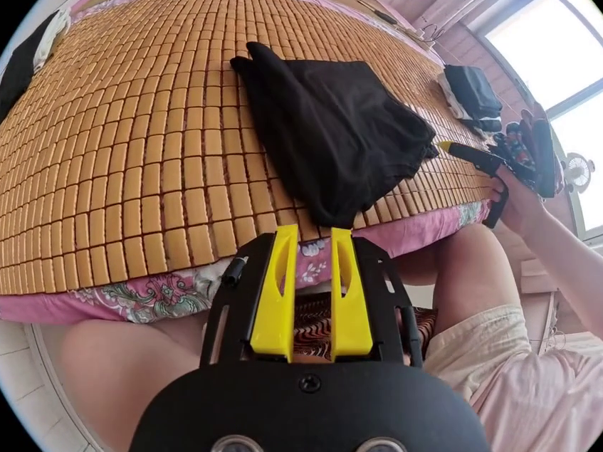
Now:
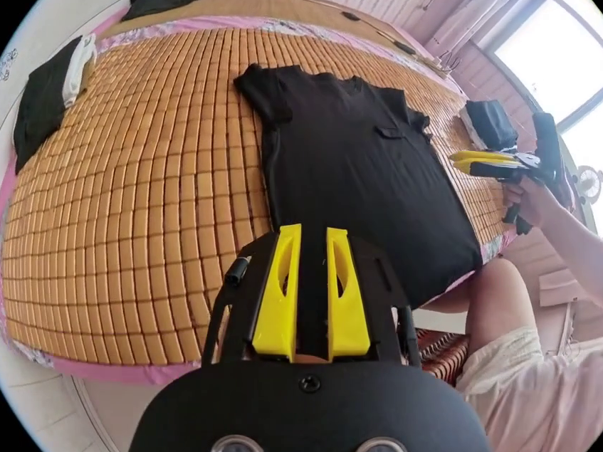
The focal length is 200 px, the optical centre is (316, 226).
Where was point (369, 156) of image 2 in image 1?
[308, 86]
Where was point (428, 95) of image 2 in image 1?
[402, 55]
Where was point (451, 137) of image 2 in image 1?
[425, 96]
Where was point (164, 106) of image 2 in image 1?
[109, 54]
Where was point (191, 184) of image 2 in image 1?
[107, 112]
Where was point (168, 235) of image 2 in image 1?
[76, 159]
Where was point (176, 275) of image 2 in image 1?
[73, 197]
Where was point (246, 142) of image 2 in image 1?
[168, 72]
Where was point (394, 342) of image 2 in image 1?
on the gripper
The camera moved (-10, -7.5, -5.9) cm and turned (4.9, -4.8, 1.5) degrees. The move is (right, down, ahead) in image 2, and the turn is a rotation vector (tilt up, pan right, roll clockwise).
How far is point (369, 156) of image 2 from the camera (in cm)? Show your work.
Same point in image 1: (308, 86)
Lens distortion: too large to triangulate
Estimated depth ≈ 37.7 cm
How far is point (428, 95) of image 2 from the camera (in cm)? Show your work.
Same point in image 1: (402, 55)
Lens distortion: too large to triangulate
Estimated depth ≈ 66.2 cm
